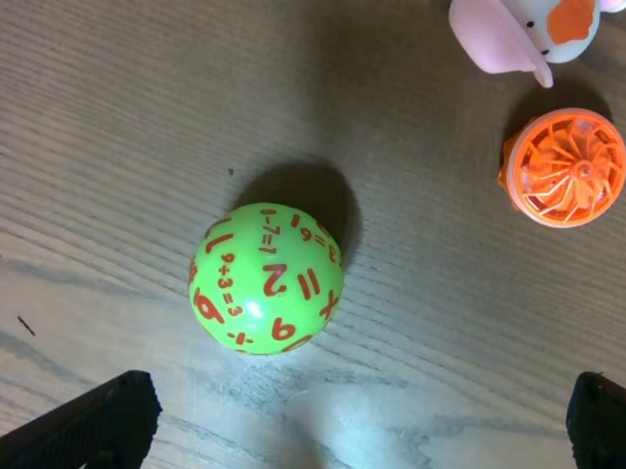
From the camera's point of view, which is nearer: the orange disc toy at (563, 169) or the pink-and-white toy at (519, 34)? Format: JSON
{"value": "pink-and-white toy"}
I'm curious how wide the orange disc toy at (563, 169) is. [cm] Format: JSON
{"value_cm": 5.2}
